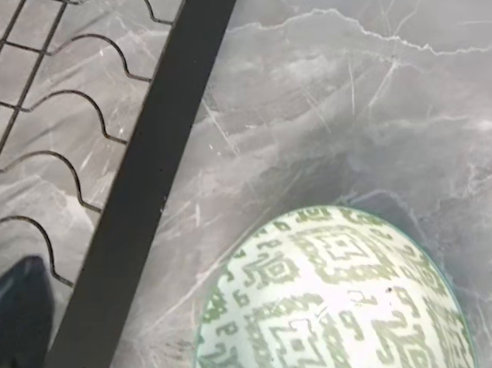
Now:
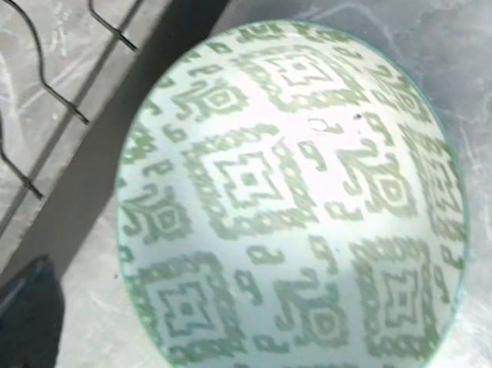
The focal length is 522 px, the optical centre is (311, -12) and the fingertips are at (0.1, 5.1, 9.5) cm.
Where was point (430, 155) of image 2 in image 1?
[448, 325]
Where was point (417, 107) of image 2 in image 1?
[435, 282]
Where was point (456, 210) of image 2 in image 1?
out of view
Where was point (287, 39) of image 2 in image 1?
[333, 221]
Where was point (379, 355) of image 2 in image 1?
out of view
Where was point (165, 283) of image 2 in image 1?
out of view
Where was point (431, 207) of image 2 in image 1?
out of view
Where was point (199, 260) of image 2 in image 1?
out of view
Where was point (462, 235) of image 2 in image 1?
out of view
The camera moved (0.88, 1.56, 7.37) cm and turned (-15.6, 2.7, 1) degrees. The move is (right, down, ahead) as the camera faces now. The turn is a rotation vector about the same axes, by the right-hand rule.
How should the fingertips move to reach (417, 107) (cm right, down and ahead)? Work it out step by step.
Same point in image 1: (435, 282)
Lens distortion: small, but non-square pixels can throw off triangulation
Depth by eye ≈ 17.2 cm
Right of the camera ≈ 3.5 cm
Down from the camera ≈ 3.7 cm
From the fingertips = (right, down, depth) - fingertips = (3.5, 3.7, 17.2) - (0.1, 5.1, 9.5) = (3.4, -1.4, 7.7) cm
Between the fingers? no
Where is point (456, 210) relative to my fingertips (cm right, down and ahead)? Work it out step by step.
Same point in image 1: out of view, so can't triangulate
Depth by eye ≈ 16.3 cm
Right of the camera ≈ 4.5 cm
Down from the camera ≈ 6.5 cm
From the fingertips = (right, down, depth) - fingertips = (4.5, 6.5, 16.3) - (0.1, 5.1, 9.5) = (4.4, 1.4, 6.8) cm
Between the fingers? no
